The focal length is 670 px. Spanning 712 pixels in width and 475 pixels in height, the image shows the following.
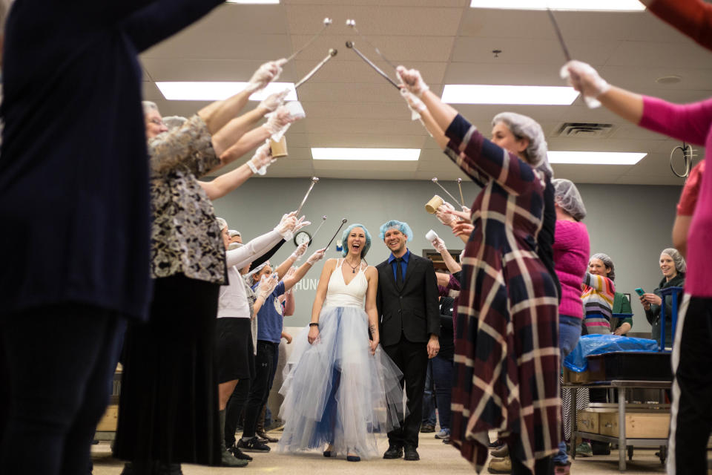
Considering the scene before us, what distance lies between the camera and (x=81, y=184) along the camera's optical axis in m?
1.08

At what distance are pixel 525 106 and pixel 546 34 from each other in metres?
1.50

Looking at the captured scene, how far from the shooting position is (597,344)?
4.07 m

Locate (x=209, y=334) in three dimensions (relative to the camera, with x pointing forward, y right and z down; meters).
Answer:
(1.86, -0.41, 0.27)

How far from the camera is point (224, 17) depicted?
4.77m

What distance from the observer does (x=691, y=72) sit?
5621 millimetres

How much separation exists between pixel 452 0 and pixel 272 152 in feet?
8.77

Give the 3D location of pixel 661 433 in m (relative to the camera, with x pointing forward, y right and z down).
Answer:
(3.74, 1.71, 1.10)

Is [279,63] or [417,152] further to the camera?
[417,152]

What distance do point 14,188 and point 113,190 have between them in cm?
15

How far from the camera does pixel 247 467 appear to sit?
3.60 m

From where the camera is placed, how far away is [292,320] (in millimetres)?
9156

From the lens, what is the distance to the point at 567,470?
2.83 meters

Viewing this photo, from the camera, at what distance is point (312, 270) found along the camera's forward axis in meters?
9.10

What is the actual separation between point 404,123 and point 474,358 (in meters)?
5.16

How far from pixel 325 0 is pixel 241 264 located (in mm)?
2043

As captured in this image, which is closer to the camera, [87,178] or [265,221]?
[87,178]

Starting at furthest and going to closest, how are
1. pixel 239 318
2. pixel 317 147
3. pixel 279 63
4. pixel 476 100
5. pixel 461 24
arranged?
pixel 317 147 → pixel 476 100 → pixel 461 24 → pixel 239 318 → pixel 279 63

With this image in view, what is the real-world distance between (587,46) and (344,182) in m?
4.71

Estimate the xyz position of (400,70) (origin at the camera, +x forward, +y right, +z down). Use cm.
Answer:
(208, 14, -52)

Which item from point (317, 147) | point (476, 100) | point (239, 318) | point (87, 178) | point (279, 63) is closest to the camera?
point (87, 178)

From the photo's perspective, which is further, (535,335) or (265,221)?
(265,221)

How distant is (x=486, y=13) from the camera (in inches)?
185
